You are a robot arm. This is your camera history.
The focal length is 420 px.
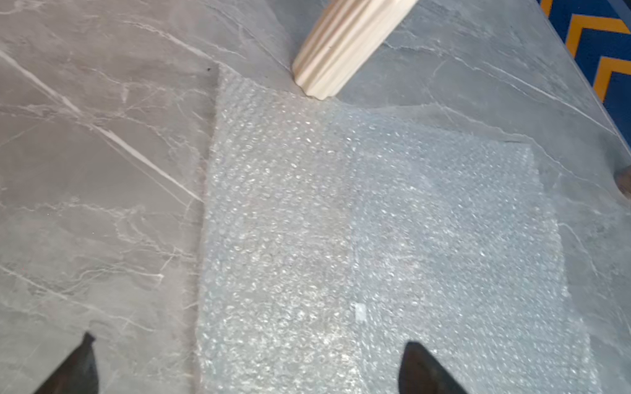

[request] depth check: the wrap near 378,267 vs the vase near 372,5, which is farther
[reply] the wrap
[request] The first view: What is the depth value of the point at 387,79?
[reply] 49.2 centimetres
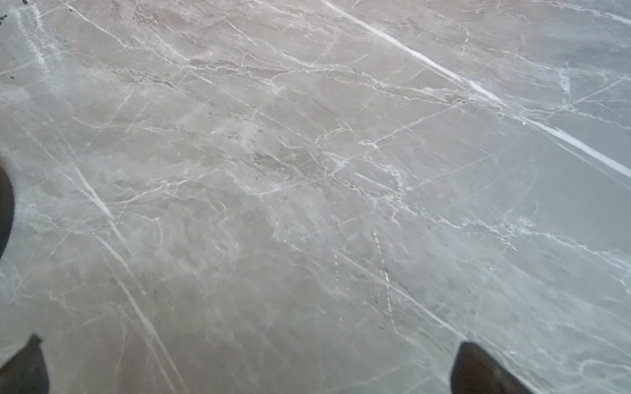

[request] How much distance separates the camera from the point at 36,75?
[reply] 24.1 centimetres
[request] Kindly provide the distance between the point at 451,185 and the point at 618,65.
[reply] 14.1 centimetres
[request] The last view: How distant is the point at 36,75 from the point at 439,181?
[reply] 25.1 centimetres
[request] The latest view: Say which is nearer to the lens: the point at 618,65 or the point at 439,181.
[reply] the point at 439,181
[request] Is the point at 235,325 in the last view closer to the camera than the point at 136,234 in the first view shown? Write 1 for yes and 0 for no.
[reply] 1
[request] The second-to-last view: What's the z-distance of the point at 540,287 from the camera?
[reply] 48.8 centimetres
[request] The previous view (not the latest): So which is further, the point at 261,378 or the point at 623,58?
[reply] the point at 623,58
